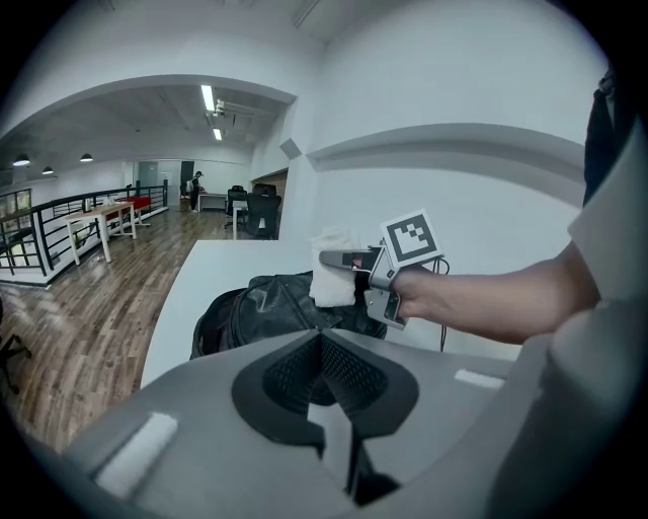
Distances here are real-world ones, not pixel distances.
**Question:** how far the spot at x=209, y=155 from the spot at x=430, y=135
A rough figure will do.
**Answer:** ~6.35 m

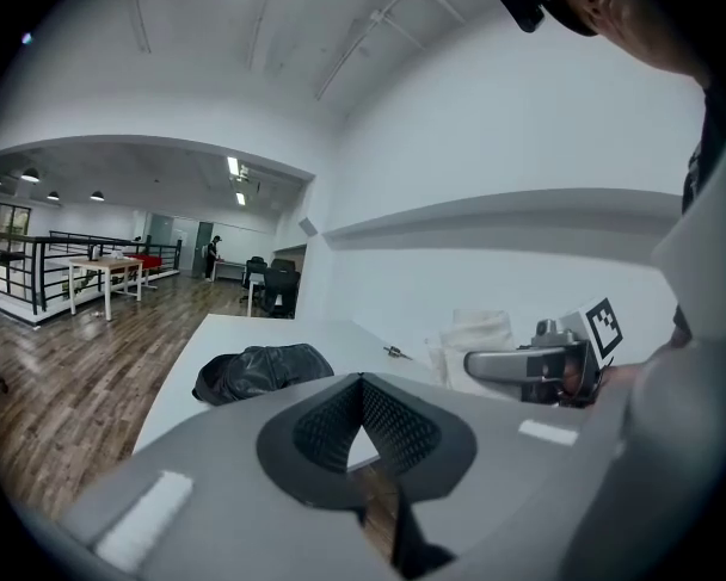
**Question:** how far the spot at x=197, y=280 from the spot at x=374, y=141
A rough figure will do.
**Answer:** ~6.14 m

